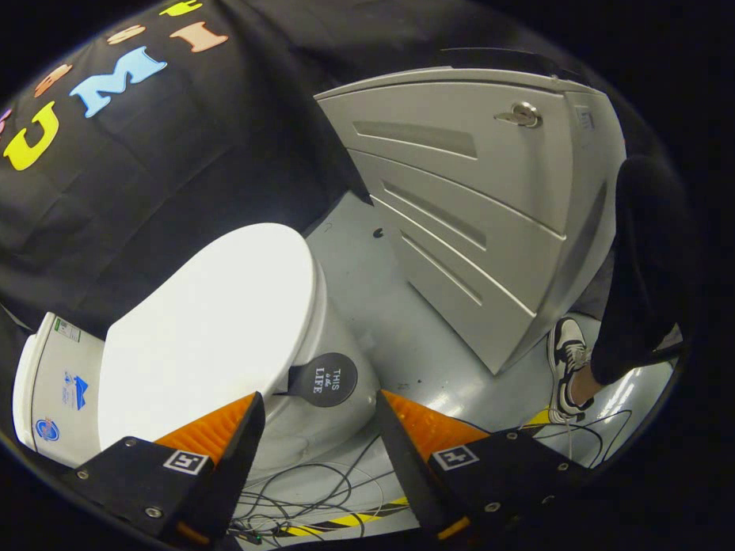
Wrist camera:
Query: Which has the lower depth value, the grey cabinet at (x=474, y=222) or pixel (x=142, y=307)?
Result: That's the grey cabinet at (x=474, y=222).
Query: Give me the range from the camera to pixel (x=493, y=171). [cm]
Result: The camera is 17.4 centimetres from pixel (x=493, y=171).
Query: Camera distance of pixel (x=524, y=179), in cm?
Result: 15.0 centimetres from the camera.
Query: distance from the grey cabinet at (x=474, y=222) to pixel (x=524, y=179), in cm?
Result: Around 10.7 centimetres, point to point.
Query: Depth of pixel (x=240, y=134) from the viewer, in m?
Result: 0.761 metres or so.
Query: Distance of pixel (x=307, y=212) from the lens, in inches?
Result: The depth is 44.3 inches.
